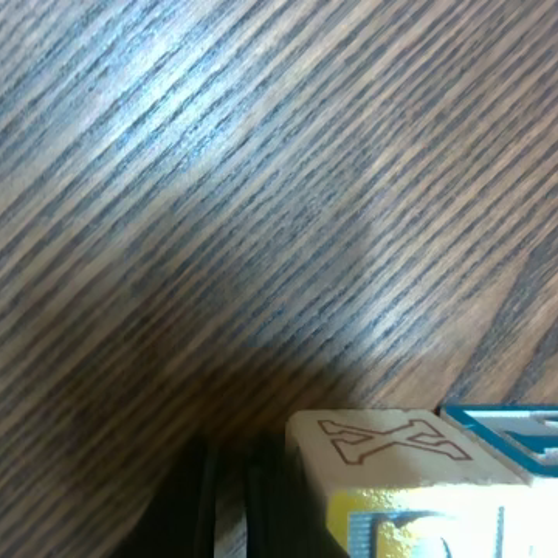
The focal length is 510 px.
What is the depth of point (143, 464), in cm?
9.5
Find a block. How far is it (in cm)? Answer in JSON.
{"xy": [414, 490], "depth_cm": 7.1}
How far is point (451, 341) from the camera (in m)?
0.10
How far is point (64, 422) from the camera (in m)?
0.09
